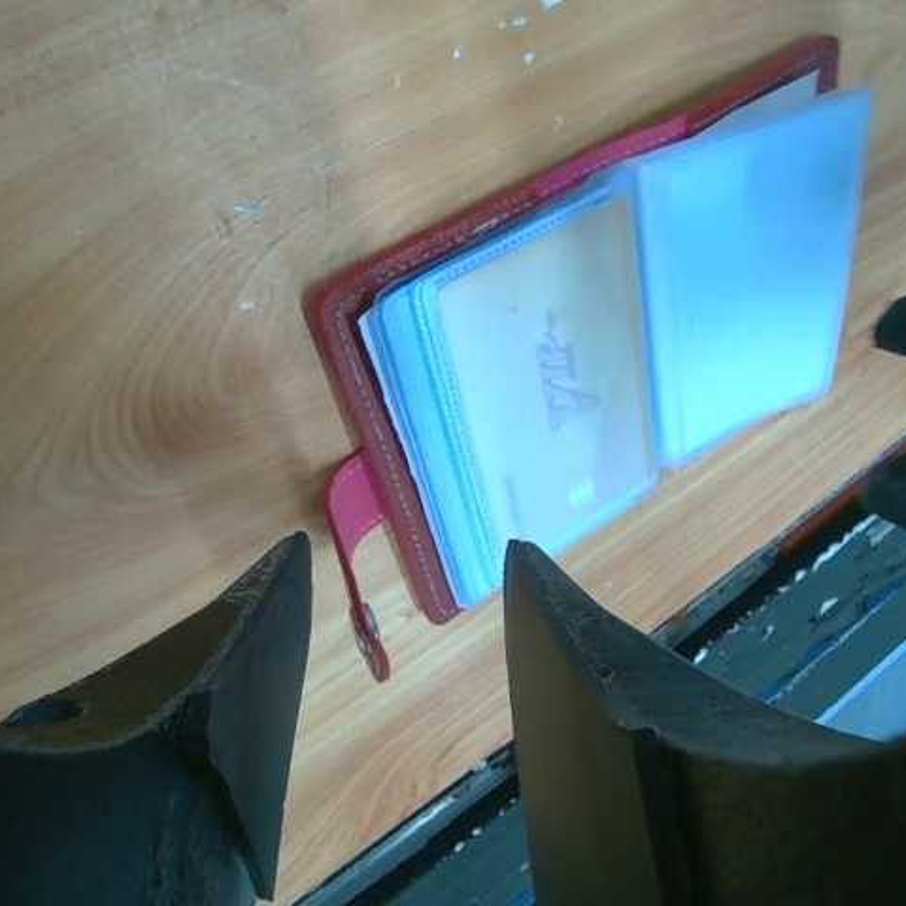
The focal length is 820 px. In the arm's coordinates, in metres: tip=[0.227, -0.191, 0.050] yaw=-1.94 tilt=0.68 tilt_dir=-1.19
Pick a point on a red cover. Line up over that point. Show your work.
Red cover: pixel (369, 491)
Spot straight below the gripper: (307, 462)
Gap right in the picture ≈ 0.015 m
Gap up in the picture ≈ -0.011 m
Picture right, in the arm's axes = (cos(yaw), sin(yaw)) = (cos(-1.94), sin(-1.94)) = (-0.361, -0.933)
Picture up, in the arm's axes = (-sin(yaw), cos(yaw)) = (0.933, -0.361)
Move = gap right × picture right + gap up × picture up = 0.015 × (-0.361, -0.933) + (-0.011) × (0.933, -0.361) = (-0.016, -0.010) m
New position = tip + move = (0.227, -0.191) + (-0.016, -0.010) = (0.211, -0.201) m
Length of the move = √((-0.016)² + (-0.010)²) = 0.019 m
Already lined up (within 0.02 m)? 0.019 < 0.02, so yes
